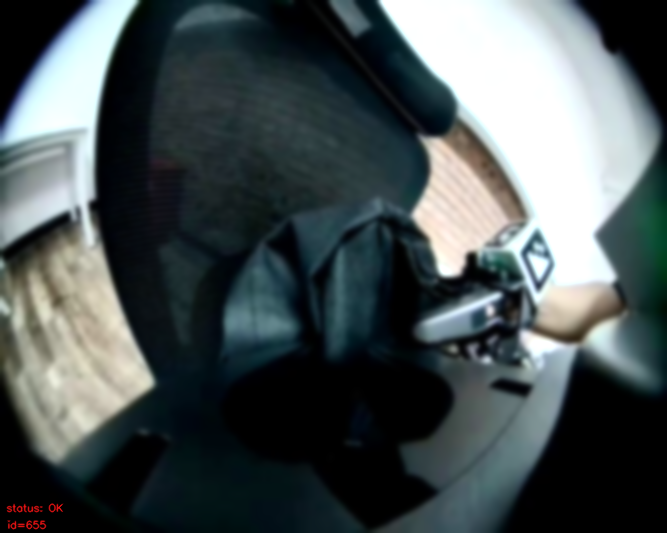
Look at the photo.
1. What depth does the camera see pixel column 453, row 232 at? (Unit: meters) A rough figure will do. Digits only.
0.78
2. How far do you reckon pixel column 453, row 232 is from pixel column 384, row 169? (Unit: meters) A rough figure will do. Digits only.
0.81
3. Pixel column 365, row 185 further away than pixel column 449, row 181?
No.
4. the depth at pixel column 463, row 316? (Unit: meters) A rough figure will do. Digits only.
0.11
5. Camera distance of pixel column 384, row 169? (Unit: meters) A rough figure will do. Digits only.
0.24
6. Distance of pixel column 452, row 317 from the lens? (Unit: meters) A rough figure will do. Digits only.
0.11
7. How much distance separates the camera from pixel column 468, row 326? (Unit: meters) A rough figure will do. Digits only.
0.11
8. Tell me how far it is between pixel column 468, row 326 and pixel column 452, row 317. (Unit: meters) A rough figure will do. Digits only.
0.02
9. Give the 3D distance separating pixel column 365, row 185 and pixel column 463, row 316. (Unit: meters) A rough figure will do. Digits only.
0.22
